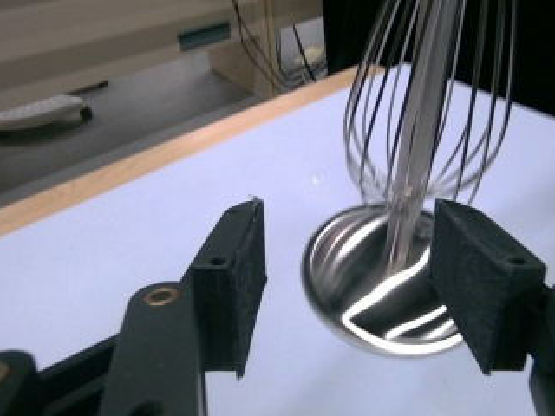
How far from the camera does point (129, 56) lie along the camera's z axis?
4.419ft

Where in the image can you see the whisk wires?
(425, 96)

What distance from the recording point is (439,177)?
372 millimetres

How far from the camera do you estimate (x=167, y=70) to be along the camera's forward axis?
2.193 meters

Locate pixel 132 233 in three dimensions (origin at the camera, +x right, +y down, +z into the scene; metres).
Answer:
(-0.130, 0.023, 0.353)

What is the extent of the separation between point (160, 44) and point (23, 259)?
123.4 centimetres

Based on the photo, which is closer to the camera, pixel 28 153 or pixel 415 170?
pixel 415 170

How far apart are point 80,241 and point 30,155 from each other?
1.567 m

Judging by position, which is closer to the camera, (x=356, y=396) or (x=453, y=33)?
(x=453, y=33)

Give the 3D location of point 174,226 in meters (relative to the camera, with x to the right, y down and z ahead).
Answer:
(-0.094, 0.017, 0.355)

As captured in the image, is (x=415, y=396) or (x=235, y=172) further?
(x=235, y=172)

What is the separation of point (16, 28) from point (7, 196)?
0.613 metres

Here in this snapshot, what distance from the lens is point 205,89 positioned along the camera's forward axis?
1.982 m

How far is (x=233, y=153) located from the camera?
0.433 m

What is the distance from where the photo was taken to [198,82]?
2.044 meters

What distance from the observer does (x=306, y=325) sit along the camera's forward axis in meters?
0.269

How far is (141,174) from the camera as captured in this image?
0.443 meters

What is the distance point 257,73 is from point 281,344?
166.1 centimetres
